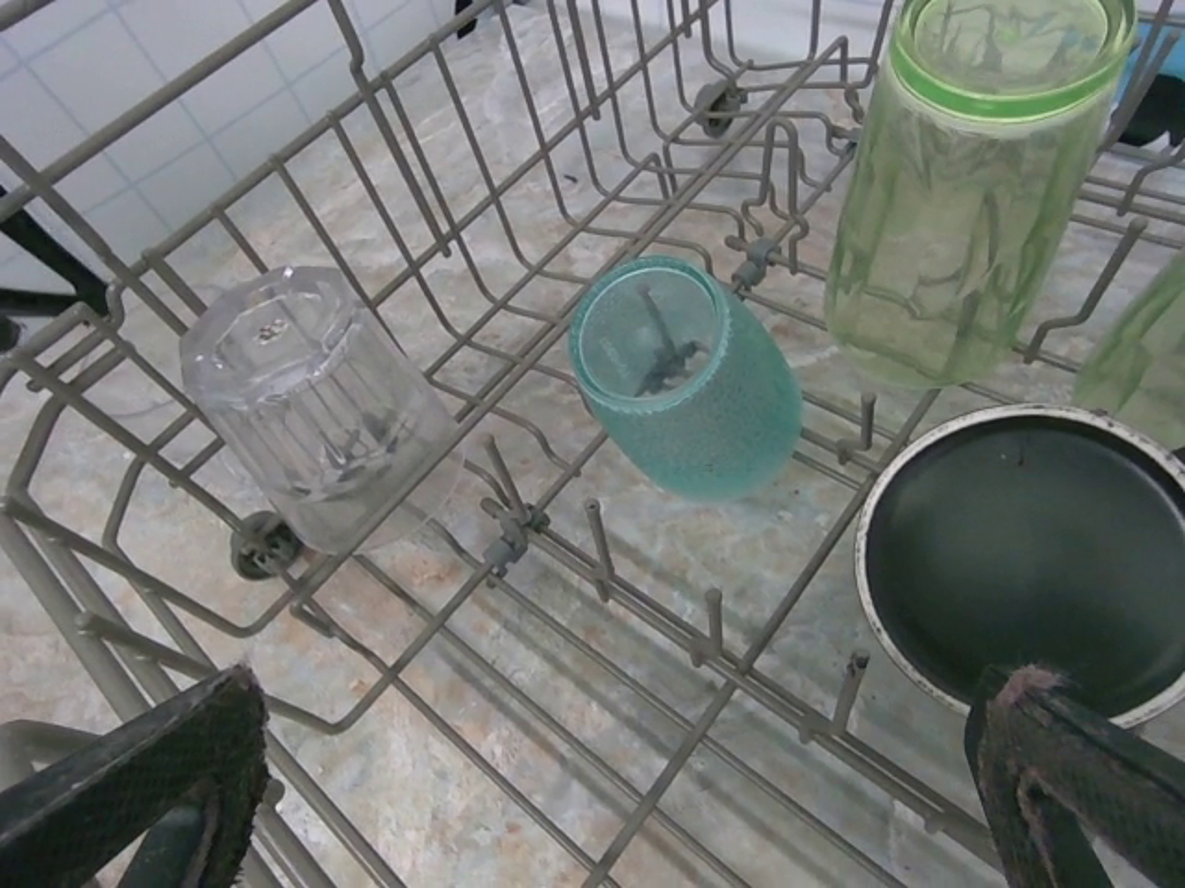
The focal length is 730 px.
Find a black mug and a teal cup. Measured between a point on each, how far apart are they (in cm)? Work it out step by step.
Black mug: at (1037, 555), depth ≈ 17.5 cm
Teal cup: at (686, 380), depth ≈ 23.4 cm
Difference in the image plane ≈ 9.2 cm
Depth difference = 23.4 - 17.5 = 5.9 cm
Total distance = √(difference in the image plane² + depth difference²) = √(9.2² + 5.9²) = 10.9 cm
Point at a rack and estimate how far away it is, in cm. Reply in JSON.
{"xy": [510, 528], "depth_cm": 30.7}
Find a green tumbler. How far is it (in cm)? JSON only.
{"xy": [972, 167], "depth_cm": 21.2}
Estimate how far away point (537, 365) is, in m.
0.399
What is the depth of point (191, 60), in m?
0.561
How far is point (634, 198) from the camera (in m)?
0.475
